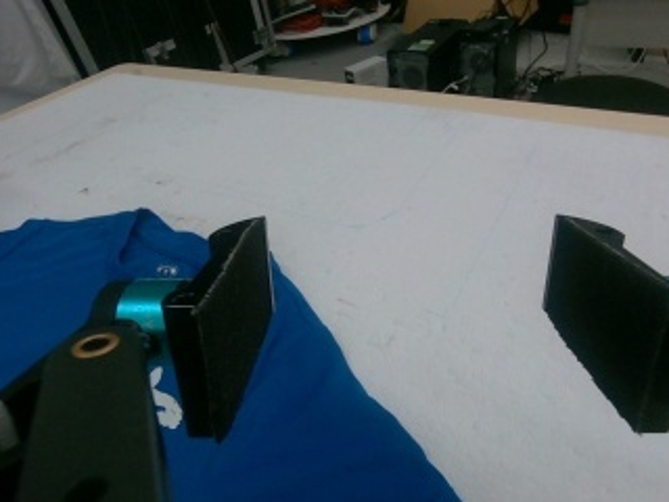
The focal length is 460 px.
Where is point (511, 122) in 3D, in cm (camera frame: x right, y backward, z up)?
(16.4, -41.1, 11.9)

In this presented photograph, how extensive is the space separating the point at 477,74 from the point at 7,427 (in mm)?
1846

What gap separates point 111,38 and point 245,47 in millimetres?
737

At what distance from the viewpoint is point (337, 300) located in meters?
0.279

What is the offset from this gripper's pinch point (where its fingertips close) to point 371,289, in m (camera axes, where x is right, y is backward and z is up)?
(0.007, -0.170, -0.018)

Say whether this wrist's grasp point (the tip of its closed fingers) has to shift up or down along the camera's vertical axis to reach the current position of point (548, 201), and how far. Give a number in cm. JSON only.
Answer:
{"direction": "up", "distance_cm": 4.2}

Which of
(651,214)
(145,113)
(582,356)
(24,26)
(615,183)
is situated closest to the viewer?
(582,356)

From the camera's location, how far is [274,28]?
101.78 inches

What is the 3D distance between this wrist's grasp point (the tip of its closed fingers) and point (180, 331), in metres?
0.056

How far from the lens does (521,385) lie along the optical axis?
0.215 meters

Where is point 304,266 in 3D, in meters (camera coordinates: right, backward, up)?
(-0.020, -0.308, -0.011)

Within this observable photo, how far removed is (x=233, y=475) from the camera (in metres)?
0.205

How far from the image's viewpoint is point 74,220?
395 millimetres

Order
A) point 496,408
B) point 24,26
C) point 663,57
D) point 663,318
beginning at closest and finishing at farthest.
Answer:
point 663,318 → point 496,408 → point 24,26 → point 663,57

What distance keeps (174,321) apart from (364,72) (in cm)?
212.8

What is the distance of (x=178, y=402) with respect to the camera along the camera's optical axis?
0.788 feet

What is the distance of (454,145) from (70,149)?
0.425 m

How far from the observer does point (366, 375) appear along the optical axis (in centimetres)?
23.5

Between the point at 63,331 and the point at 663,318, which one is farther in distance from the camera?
the point at 63,331

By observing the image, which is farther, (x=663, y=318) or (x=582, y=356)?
(x=582, y=356)

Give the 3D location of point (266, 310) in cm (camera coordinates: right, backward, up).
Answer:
(-1.6, -10.8, -1.4)

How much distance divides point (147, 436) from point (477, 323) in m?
0.220

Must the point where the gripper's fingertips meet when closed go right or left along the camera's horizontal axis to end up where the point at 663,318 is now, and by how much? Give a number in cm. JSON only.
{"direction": "right", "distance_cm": 3.5}

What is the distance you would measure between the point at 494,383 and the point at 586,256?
14.8 centimetres

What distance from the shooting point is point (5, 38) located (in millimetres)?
1679

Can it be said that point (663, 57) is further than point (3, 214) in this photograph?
Yes

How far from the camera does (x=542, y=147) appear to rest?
37.0 cm
